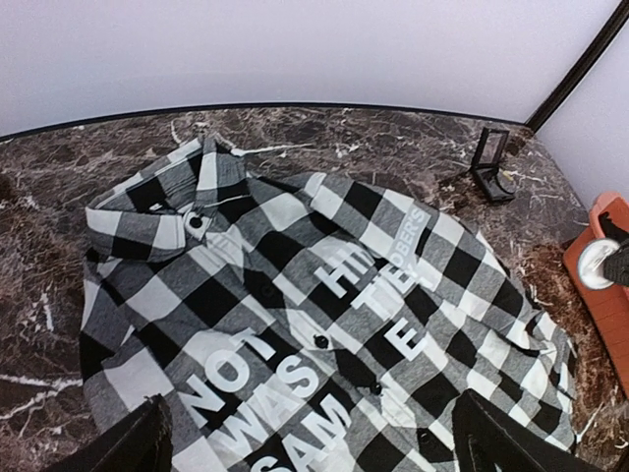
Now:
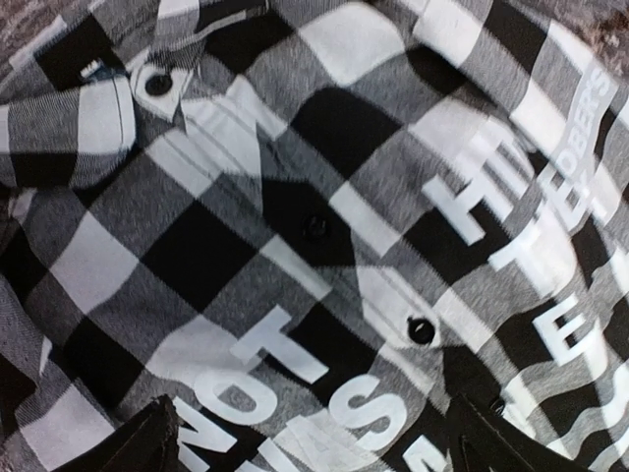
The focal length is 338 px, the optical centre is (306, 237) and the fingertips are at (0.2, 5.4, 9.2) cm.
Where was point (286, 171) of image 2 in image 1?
[253, 267]
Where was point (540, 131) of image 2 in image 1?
[377, 245]
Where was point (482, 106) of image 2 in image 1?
[346, 238]
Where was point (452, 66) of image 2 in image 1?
[329, 220]
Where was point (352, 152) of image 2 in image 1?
[282, 259]
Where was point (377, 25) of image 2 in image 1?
[295, 202]
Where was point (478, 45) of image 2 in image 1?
[340, 209]
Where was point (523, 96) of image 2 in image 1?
[365, 229]
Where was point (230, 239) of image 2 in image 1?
[227, 295]
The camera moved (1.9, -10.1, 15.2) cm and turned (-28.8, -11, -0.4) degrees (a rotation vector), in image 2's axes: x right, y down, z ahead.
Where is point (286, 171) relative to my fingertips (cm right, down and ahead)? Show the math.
In image 1: (253, 267)
Lens distortion: small
Without the rotation = (253, 267) rotated by (28.8, 11, 0.4) degrees = (318, 88)
Disparity in y = 88 − 171 = -83 px
Pixels from centre = 88 − 237 = -149 px
Depth = (focal length × move down − pixels from centre × move ahead) / disparity = (338 × (-10.1) − (-149) × 15.2) / (-83) = (-3413.8 − (-2264.8)) / (-83) = -1149 / (-83) = 13.8 cm
Right of the camera = (x − centre x) × depth / focal length = (286 − 306) × 13.8 / 338 = -0.8 cm
Down from the camera = (y − centre y) × depth / focal length = (171 − 237) × 13.8 / 338 = -2.7 cm
From the fingertips = (right, down, depth) − fingertips = (-0.8, -2.7, 13.8) − (0.2, 5.4, 9.2) = (-1.0, -8.1, 4.6) cm
Is that point where the fingertips would close? no
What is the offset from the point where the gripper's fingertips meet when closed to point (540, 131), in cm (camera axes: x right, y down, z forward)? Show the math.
In image 1: (377, 245)
Lens distortion: too large to triangulate
Depth ≈ 13.4 cm
Right of the camera ≈ 11.6 cm
Down from the camera ≈ -5.3 cm
From the fingertips = (right, down, depth) − fingertips = (11.6, -5.3, 13.4) − (0.2, 5.4, 9.2) = (11.4, -10.7, 4.2) cm
Is that point where the fingertips would close? no
